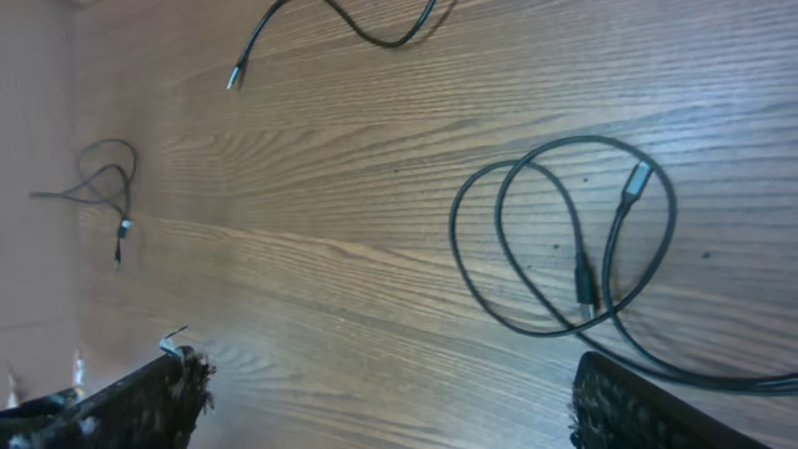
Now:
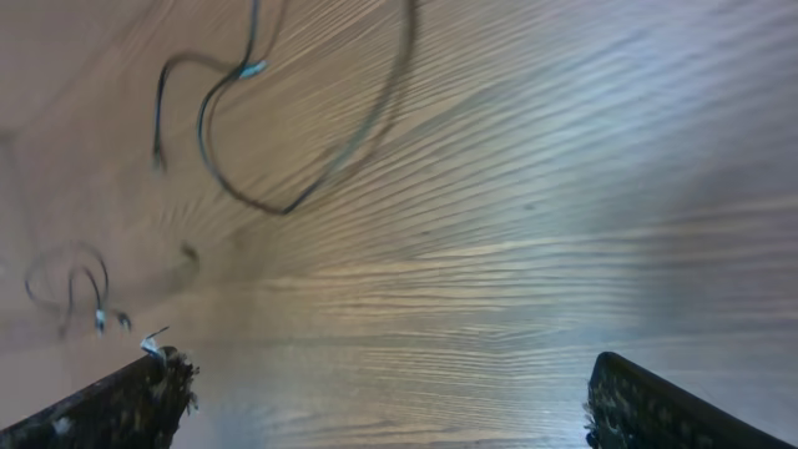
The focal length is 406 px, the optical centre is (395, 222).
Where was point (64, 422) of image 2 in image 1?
on the gripper
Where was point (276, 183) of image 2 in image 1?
[381, 140]
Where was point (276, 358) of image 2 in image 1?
[319, 324]
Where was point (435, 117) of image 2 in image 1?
[616, 121]
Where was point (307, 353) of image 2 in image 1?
[359, 330]
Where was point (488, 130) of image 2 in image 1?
[682, 153]
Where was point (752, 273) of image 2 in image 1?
out of view
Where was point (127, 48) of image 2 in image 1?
out of view
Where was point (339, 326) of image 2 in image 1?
[410, 313]
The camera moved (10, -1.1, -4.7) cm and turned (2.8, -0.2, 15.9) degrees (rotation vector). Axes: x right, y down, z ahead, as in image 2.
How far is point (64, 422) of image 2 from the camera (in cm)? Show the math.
Same point in image 1: it moves with the camera, so can't triangulate
Depth ≈ 6.1 cm
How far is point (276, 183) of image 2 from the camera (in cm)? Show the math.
Same point in image 1: (381, 140)
Lens distortion: small
With the camera's turn undone = (381, 140) rotated by (-2.8, 0.2, -15.9) degrees = (363, 167)
Parallax in x = 363 - 276 = 87 px
Pixels from centre = 363 - 395 = -32 px
Depth = (focal length * move right - pixels from centre * move ahead) / parallax = (406 * 10 - (-32) * (-4.7)) / 87 = (4060 - 150.4) / 87 = 3909.6 / 87 = 44.9 cm
